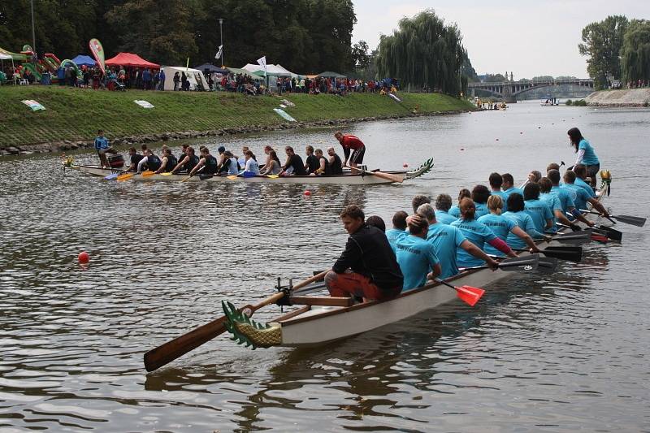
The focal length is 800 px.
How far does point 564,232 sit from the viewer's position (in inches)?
704

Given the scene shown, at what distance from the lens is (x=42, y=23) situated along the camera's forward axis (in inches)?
3118

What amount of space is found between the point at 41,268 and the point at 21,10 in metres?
66.1

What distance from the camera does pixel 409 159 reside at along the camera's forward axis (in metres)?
42.9

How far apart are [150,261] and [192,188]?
1364cm

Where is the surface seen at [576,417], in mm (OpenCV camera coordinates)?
(2848, 2282, 9102)

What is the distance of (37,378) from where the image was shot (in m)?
10.7

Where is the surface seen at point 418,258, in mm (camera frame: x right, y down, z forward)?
(1454, 660, 12562)

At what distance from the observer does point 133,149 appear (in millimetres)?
35875

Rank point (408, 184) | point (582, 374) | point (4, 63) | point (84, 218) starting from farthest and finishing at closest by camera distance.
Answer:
1. point (4, 63)
2. point (408, 184)
3. point (84, 218)
4. point (582, 374)

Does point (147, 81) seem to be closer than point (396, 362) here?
No

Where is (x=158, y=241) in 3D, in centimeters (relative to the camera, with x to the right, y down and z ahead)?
(-417, 63, 2017)

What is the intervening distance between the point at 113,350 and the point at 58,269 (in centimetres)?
606

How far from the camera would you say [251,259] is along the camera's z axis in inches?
693

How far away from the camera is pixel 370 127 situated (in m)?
77.9

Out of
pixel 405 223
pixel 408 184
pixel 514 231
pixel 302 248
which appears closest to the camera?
pixel 405 223

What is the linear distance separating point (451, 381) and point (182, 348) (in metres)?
3.54

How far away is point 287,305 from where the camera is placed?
1322 cm

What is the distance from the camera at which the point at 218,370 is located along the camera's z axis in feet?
35.8

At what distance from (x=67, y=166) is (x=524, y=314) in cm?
2930

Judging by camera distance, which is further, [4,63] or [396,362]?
[4,63]

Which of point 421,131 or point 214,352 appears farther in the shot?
point 421,131

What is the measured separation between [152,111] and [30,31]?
2210 cm
